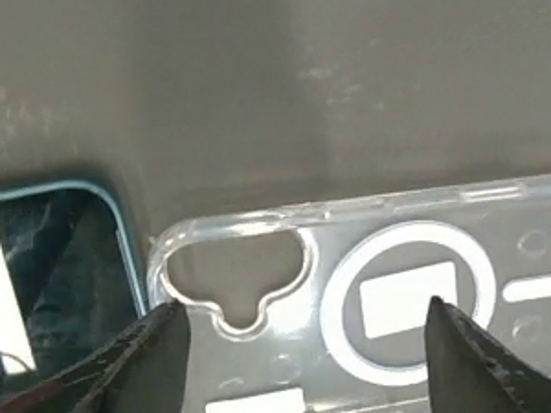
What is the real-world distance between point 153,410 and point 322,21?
111 mm

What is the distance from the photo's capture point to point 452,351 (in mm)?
120

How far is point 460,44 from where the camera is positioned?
19.4cm

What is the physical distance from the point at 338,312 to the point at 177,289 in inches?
1.92

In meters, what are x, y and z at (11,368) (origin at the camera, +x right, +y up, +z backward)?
(-0.071, -0.044, -0.200)

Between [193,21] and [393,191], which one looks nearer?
[193,21]

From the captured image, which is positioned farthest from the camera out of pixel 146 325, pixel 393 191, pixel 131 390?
pixel 393 191

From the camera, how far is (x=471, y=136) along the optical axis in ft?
0.668

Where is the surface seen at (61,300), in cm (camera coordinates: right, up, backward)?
(-5.7, -2.5, -19.5)

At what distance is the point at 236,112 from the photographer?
0.191 metres

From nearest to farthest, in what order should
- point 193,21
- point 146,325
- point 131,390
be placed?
point 131,390 → point 146,325 → point 193,21

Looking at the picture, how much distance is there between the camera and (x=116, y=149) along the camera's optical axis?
18.9 centimetres

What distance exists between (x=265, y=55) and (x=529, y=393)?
0.119m

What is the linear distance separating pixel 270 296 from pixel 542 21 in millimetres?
109

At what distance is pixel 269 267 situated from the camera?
0.208m

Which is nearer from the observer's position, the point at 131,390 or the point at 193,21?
the point at 131,390

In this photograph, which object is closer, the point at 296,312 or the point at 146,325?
the point at 146,325

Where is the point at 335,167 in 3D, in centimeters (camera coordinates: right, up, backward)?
(1.7, 1.1, -20.0)

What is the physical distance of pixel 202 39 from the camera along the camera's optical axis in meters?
0.183

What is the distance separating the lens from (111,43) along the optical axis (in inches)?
7.10

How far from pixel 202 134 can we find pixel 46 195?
42 millimetres

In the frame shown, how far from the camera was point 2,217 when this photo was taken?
186 mm

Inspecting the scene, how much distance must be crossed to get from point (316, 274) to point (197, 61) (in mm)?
70
